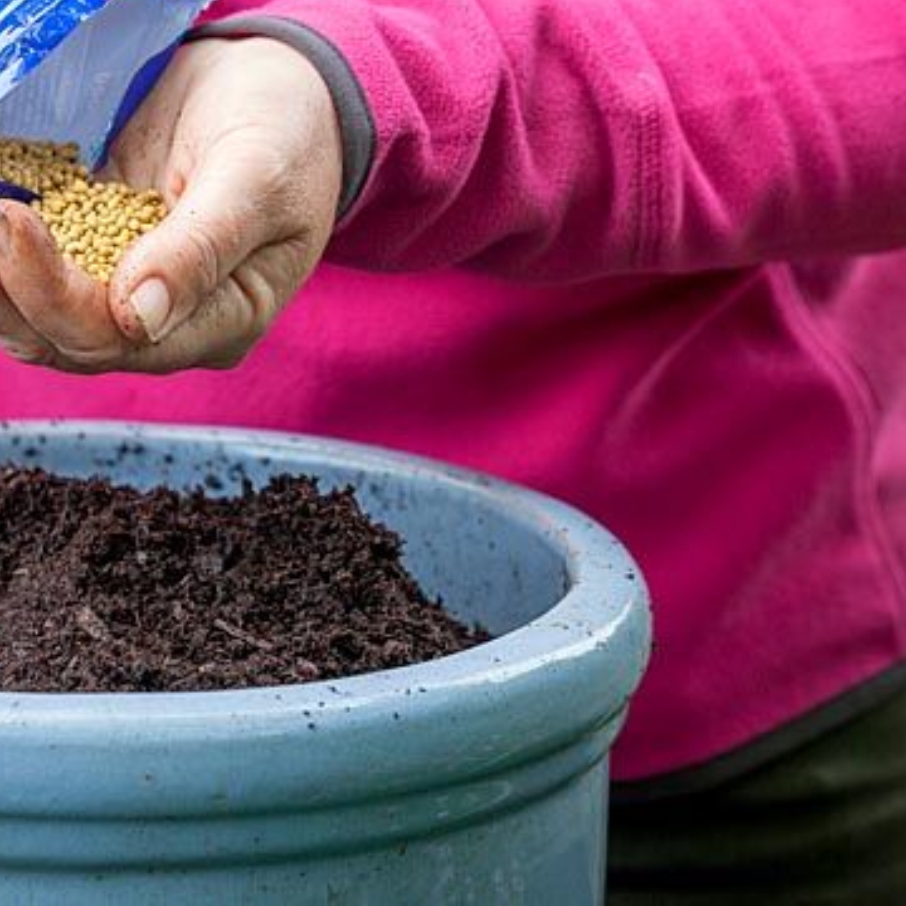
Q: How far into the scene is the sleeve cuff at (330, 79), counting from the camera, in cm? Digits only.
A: 112.7
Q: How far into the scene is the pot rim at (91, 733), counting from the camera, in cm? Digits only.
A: 96.9
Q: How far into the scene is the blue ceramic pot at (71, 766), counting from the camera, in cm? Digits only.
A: 96.7
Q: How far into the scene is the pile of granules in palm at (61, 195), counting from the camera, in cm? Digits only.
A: 115.0
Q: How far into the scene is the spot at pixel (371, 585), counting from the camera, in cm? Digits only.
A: 114.2
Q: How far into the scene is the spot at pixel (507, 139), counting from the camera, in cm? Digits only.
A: 117.8
